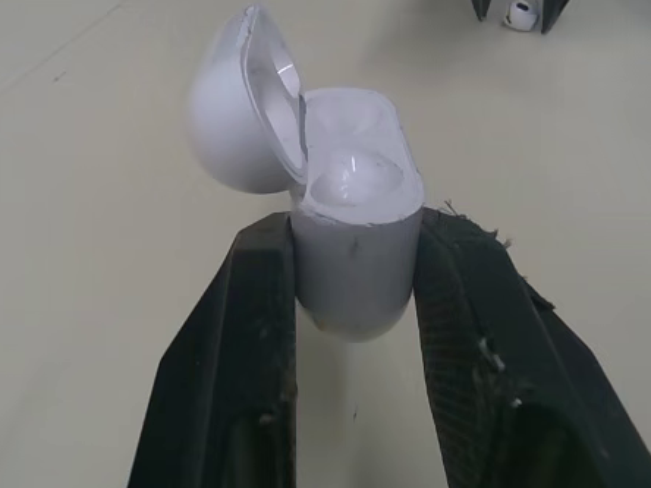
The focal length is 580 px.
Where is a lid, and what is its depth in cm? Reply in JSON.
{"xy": [233, 106], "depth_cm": 8.1}
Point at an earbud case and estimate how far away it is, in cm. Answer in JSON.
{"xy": [351, 202], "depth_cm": 8.4}
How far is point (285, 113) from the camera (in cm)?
9.4
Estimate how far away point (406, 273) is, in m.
0.09
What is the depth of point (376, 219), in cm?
8.0
